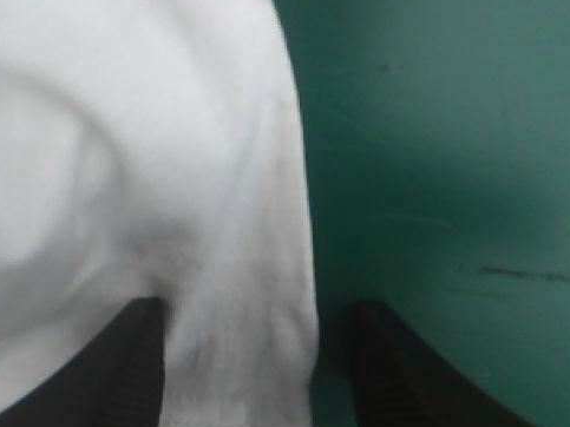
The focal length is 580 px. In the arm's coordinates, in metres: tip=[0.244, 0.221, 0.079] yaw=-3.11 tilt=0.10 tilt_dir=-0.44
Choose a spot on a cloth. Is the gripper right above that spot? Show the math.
Cloth: at (242, 406)
Where the gripper would land: (257, 341)
Error right in the image ≈ -0.002 m
Error up in the image ≈ -0.013 m
Image right, in the arm's axes = (cos(yaw), sin(yaw)) = (cos(-3.11), sin(-3.11)) = (-1.000, -0.032)
Image up, in the arm's axes = (-sin(yaw), cos(yaw)) = (0.032, -1.000)
Move = error right * image right + error up * image up = -0.002 * (-1.000, -0.032) + (-0.013) * (0.032, -1.000) = (0.002, 0.013) m
Goal = tip + move = (0.244, 0.221) + (0.002, 0.013) = (0.246, 0.234) m
Distance to move = sqrt(0.002^2 + 0.013^2) = 0.013 m
Lined up (within 0.02 m)? 0.013 < 0.02, so yes
